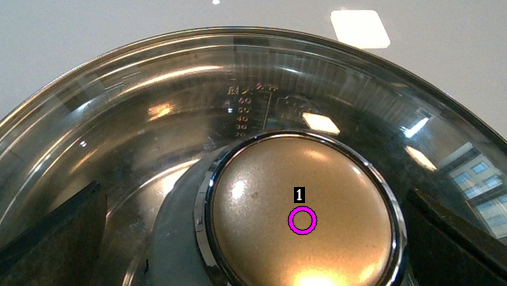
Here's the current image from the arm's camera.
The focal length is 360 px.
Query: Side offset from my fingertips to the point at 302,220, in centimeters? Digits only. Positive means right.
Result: 0.8
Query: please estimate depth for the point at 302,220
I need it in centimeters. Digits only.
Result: 7.4
